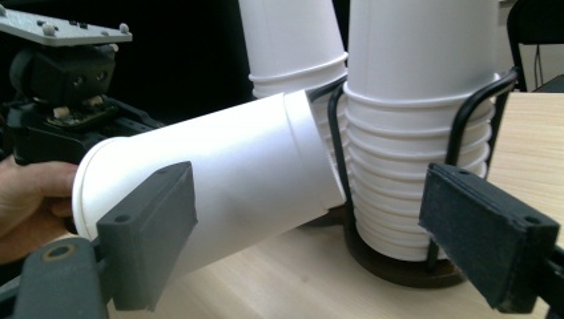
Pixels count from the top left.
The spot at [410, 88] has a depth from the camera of 15 cm.
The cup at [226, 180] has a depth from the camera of 12 cm.
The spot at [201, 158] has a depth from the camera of 12 cm.
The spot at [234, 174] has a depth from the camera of 12 cm.
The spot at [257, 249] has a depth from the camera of 26 cm.
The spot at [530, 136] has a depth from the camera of 33 cm.
